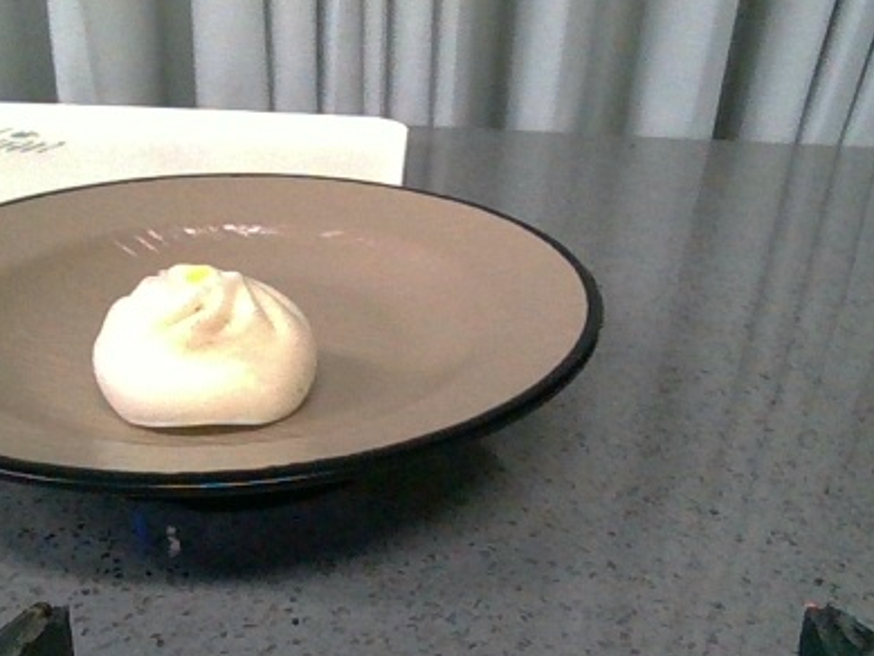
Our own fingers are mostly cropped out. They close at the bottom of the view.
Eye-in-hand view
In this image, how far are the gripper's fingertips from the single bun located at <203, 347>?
5.4 inches
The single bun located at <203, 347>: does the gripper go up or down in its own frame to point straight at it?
down
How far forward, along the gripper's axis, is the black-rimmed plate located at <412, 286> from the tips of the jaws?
8.8 inches
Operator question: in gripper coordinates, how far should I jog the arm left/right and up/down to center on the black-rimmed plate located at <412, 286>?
right 0.6 inches, down 1.7 inches
